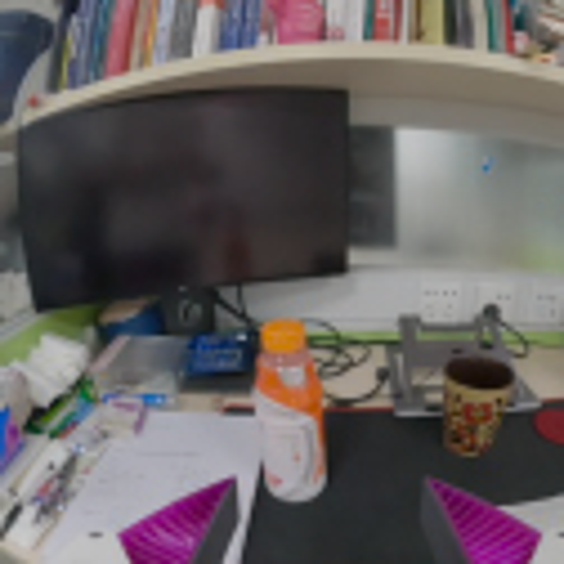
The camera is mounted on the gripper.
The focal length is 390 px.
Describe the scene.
This is a cluttered desk with a shelf of books above it. Papers, pens, cables, a drink and a patterned cup are spread around, and the gripper's two magenta-lined fingers show at the bottom.
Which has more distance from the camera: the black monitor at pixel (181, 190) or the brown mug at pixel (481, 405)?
the black monitor
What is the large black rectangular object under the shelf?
It is a computer monitor with its screen dark.
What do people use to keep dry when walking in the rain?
An umbrella or a raincoat
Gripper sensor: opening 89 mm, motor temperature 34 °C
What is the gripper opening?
89 mm
